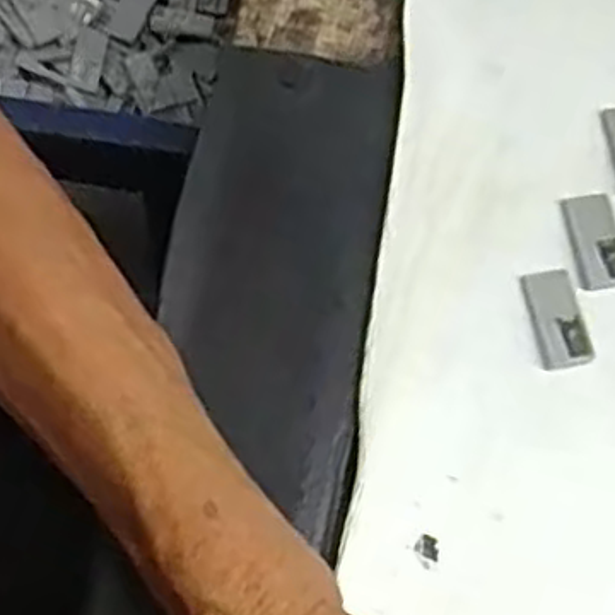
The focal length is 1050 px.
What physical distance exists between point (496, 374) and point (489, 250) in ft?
0.12

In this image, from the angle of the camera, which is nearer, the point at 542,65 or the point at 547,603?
the point at 547,603

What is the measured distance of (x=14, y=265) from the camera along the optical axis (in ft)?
0.81

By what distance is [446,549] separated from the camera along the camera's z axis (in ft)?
0.92

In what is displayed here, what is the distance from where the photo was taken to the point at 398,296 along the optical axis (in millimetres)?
291

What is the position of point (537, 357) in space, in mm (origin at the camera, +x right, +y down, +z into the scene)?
(64, 14, 299)

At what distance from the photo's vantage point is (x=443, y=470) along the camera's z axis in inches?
11.26

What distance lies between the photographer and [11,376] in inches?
9.70

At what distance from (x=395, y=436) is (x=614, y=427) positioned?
0.06 m

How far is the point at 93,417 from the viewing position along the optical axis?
23.0 cm

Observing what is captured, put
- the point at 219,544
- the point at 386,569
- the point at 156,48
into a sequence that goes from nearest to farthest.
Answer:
the point at 219,544 → the point at 386,569 → the point at 156,48

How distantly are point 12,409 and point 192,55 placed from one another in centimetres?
28.0

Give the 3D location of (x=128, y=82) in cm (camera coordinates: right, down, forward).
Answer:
(-8.3, -10.4, 49.5)

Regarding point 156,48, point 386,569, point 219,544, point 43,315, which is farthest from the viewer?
point 156,48

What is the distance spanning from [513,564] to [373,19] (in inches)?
6.65

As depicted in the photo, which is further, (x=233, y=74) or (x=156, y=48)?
(x=156, y=48)

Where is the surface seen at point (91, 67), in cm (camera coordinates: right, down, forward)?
(-10.1, -11.1, 49.5)

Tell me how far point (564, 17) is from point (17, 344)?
199mm

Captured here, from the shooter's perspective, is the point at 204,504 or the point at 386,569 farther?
the point at 386,569

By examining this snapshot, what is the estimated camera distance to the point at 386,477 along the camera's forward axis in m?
0.28

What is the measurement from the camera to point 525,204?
315 mm

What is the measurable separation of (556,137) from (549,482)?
103mm

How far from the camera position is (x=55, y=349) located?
0.778 feet
